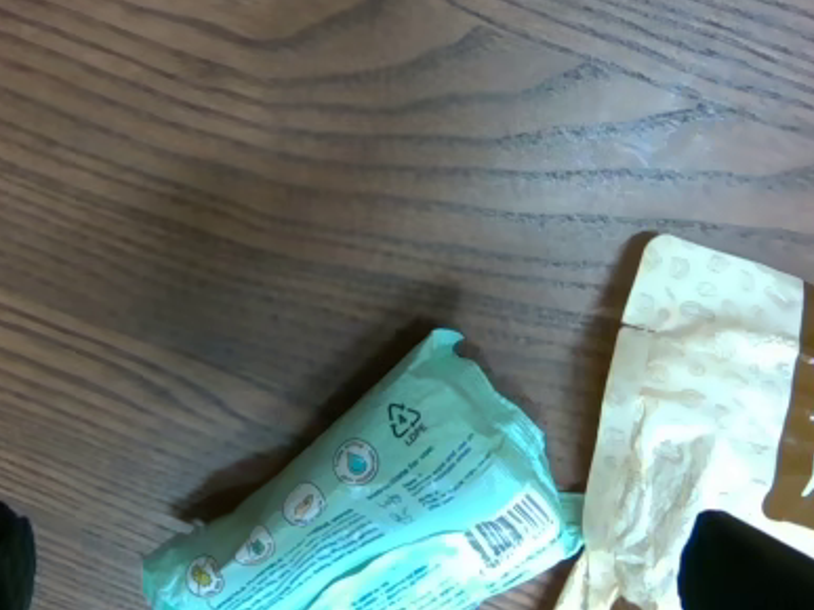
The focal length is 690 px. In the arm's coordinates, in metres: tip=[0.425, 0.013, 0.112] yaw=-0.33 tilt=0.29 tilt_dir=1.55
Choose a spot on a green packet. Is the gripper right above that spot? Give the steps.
Green packet: pixel (364, 518)
Going straight down, the gripper lands at: (379, 340)
Offset right in the image ≈ -0.001 m
Offset up in the image ≈ -0.046 m
Image right, in the arm's axes = (cos(yaw), sin(yaw)) = (cos(-0.33), sin(-0.33)) = (0.946, -0.324)
Image up, in the arm's axes = (-sin(yaw), cos(yaw)) = (0.324, 0.946)
Move = offset right × image right + offset up × image up = -0.001 × (0.946, -0.324) + (-0.046) × (0.324, 0.946) = (-0.016, -0.043) m
Goal = tip + move = (0.425, 0.013) + (-0.016, -0.043) = (0.409, -0.030) m
Length of the move = √((-0.016)² + (-0.043)²) = 0.046 m
Lined up (within 0.02 m)? 0.046 ≥ 0.02, so no
